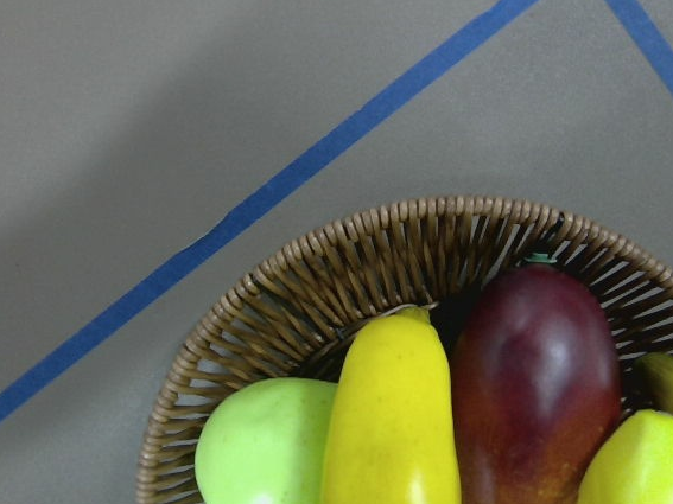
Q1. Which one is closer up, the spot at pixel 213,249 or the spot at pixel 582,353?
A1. the spot at pixel 582,353

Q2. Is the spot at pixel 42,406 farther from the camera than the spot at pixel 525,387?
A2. yes

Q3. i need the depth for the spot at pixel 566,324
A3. roughly 17.3 cm

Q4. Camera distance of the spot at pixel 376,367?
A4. roughly 15.7 cm

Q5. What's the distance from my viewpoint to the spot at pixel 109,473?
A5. roughly 24.7 cm

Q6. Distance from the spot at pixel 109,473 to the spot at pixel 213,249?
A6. roughly 11.4 cm

